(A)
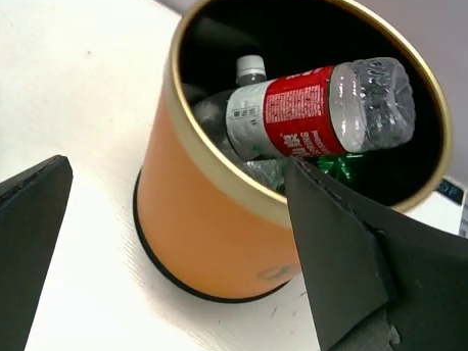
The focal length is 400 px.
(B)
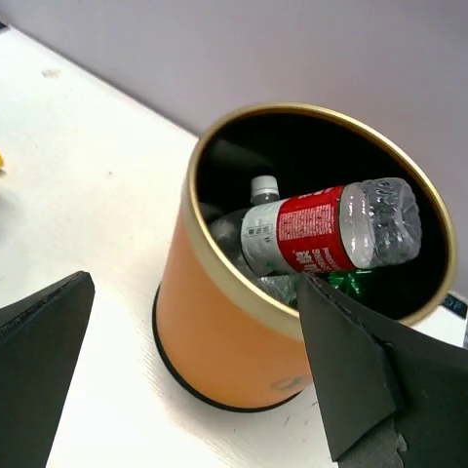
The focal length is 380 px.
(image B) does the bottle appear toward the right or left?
Right.
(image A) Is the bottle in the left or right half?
Right.
